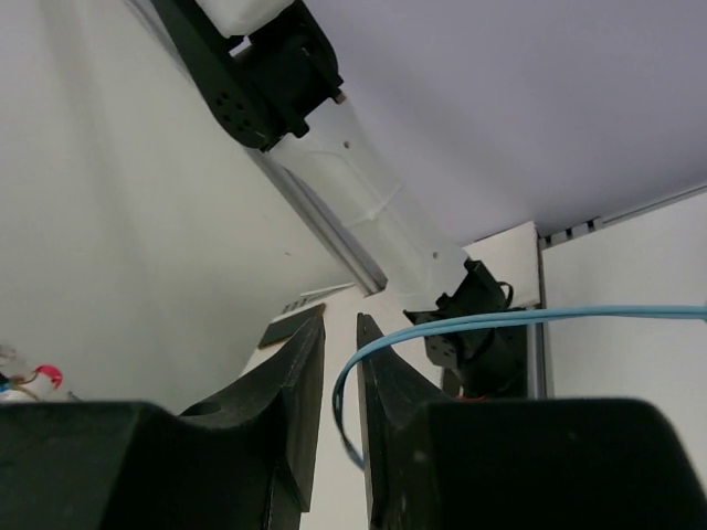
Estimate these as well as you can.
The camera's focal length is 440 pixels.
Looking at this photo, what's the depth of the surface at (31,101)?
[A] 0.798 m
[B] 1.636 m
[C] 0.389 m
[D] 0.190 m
A
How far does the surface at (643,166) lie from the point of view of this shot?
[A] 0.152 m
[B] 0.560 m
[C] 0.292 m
B
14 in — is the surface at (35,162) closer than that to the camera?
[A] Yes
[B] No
B
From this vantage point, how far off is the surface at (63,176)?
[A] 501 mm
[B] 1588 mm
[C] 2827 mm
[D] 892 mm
D
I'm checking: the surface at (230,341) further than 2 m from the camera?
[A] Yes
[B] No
B
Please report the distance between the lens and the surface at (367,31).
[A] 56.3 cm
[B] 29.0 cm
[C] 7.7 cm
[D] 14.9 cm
A
